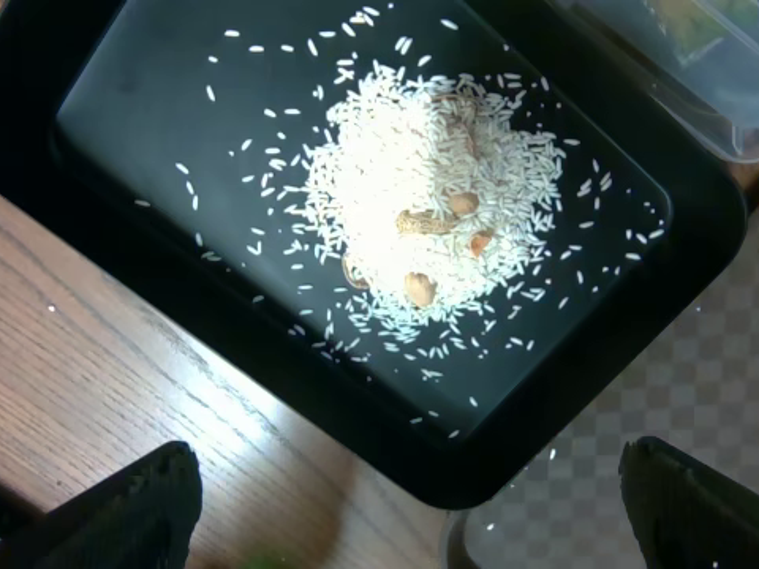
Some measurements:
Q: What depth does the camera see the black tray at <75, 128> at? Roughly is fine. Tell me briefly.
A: Its depth is about 0.23 metres.
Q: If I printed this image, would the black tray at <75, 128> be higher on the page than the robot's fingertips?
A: Yes.
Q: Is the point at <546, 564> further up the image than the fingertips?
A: No.
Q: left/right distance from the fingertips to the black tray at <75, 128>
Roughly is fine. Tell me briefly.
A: From here, 0.15 metres left.
